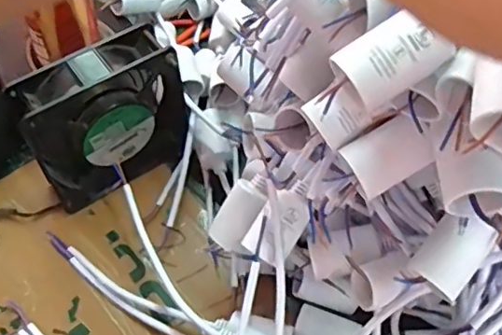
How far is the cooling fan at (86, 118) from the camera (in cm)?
44.5
